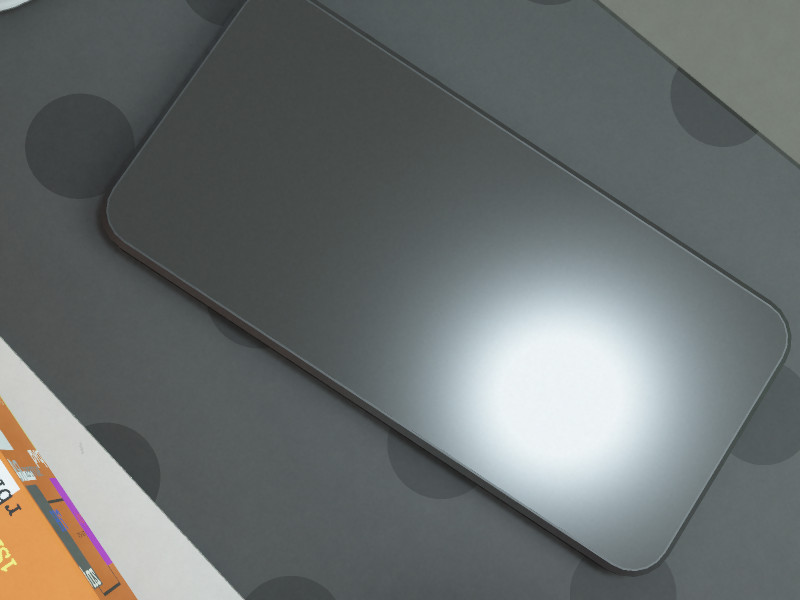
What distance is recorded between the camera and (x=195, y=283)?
0.301 metres

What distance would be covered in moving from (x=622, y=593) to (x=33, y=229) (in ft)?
0.552

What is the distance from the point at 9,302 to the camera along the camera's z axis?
1.002ft

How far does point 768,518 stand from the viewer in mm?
314

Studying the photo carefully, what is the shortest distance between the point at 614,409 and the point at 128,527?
119 millimetres

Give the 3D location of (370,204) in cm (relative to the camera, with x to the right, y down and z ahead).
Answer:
(-0.7, -2.3, 30.7)

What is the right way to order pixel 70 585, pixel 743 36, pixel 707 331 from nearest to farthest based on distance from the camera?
pixel 70 585 → pixel 707 331 → pixel 743 36

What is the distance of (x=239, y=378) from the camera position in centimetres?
30.8

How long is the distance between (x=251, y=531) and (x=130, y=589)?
0.031 metres

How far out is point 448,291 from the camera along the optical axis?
0.306 m

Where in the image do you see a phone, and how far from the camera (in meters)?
(450, 279), 0.307 meters

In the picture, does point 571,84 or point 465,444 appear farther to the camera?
point 571,84

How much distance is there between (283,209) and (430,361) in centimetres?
5.1

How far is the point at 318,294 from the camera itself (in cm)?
30.3

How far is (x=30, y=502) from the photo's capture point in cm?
25.9

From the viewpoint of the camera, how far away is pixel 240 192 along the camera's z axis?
0.305 metres

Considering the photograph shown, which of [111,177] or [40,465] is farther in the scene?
[111,177]

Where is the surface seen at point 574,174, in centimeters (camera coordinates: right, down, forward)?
(4.3, -3.1, 31.3)
